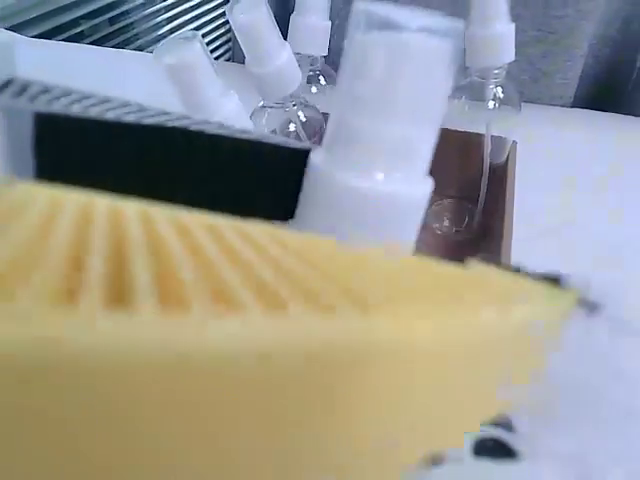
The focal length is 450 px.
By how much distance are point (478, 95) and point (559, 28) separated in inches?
8.93

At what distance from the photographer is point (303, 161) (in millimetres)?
83

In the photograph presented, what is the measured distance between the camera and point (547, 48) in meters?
0.410

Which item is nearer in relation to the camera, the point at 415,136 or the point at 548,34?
the point at 415,136

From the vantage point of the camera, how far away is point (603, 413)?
0.214 m

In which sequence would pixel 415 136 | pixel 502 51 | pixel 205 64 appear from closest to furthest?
pixel 415 136
pixel 205 64
pixel 502 51

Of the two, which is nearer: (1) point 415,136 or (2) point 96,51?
(1) point 415,136

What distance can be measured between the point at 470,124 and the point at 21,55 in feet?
1.804

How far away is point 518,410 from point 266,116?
0.615ft

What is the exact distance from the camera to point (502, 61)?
0.227 m

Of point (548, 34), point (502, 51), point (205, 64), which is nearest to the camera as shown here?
point (205, 64)

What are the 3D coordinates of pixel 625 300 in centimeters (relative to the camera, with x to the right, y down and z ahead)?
(17.2, 3.5, 26.2)

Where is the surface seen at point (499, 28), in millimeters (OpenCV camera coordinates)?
(82, -102, 218)

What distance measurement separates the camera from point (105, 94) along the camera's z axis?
17.89 inches

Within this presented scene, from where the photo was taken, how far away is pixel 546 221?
313mm

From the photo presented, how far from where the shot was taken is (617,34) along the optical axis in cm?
40.3

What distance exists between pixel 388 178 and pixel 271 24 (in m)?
0.158

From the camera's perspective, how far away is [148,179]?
7.7 centimetres

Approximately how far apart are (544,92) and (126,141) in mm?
455

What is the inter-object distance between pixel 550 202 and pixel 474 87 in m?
0.133

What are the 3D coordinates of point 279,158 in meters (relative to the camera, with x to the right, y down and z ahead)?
(-0.009, -0.015, 0.082)

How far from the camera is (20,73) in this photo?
49.5cm

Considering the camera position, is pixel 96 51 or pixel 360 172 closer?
pixel 360 172
